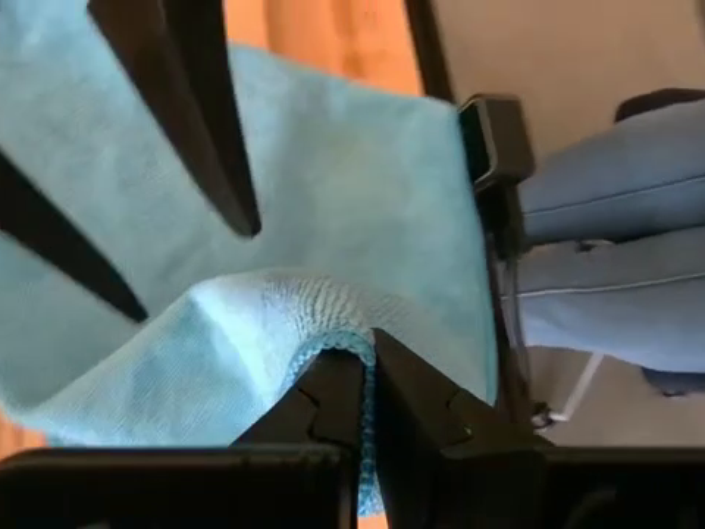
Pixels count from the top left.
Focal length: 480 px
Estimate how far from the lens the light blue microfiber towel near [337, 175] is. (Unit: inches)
Approx. 10.8 in

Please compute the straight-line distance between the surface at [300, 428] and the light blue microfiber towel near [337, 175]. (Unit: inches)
Approx. 8.9 in

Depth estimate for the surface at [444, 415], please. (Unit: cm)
Approx. 6.6 cm

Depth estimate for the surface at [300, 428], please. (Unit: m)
Approx. 0.061 m

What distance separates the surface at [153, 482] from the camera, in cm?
Approx. 3.4 cm

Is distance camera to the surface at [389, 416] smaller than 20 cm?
Yes

